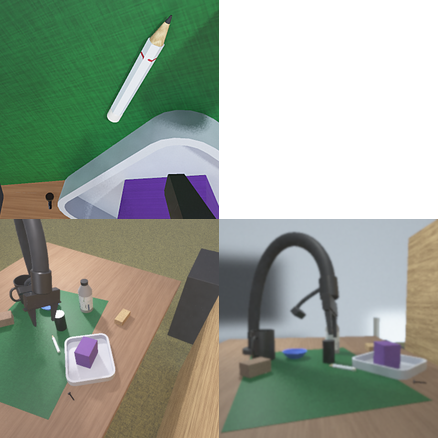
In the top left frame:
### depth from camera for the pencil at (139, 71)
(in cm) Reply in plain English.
Along the camera's viewing axis, the pencil at (139, 71) is 19.3 centimetres out.

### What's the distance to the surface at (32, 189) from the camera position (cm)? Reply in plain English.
The range from the camera to the surface at (32, 189) is 35.9 centimetres.

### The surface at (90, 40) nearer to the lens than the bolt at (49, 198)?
yes

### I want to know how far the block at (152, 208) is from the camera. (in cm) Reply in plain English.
The block at (152, 208) is at a depth of 26.1 centimetres.

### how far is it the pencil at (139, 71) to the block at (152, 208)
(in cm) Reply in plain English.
The straight-line distance between the pencil at (139, 71) and the block at (152, 208) is 12.6 centimetres.

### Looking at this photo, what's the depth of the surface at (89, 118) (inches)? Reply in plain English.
From the lens, the surface at (89, 118) is about 9.8 inches away.

